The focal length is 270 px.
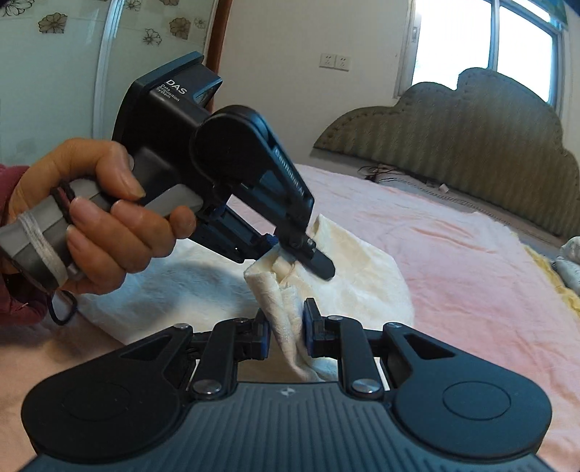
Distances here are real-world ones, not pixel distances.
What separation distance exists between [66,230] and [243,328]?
0.364 ft

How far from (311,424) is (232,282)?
22.7 centimetres

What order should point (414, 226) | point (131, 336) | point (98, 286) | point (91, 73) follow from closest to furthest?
point (98, 286) → point (131, 336) → point (414, 226) → point (91, 73)

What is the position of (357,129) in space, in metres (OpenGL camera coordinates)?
(0.402, 0.652, -1.407)

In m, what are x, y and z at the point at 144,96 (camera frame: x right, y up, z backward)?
(-0.082, 0.084, -0.121)

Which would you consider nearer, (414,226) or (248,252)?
(248,252)

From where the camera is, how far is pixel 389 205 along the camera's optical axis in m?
0.614

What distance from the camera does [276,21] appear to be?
4.254 ft

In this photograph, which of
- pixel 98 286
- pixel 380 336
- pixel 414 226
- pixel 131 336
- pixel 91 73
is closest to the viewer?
pixel 380 336

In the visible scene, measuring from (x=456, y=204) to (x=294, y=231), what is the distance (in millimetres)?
1142

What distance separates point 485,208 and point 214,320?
5.308 feet

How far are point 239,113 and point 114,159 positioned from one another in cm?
7.3

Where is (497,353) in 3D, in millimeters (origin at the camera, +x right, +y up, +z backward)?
(238, -124, -217)

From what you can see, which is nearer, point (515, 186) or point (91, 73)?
point (91, 73)

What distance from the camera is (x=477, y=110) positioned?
1.112 metres

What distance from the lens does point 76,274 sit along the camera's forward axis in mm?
121

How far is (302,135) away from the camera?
1.558 meters

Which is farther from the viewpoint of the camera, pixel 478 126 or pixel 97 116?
pixel 478 126

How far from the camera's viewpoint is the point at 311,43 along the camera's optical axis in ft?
4.300

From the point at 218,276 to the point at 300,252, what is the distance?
121mm

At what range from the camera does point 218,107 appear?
5.404 ft

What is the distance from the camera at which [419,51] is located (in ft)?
3.844

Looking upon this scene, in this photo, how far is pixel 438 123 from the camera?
4.036ft
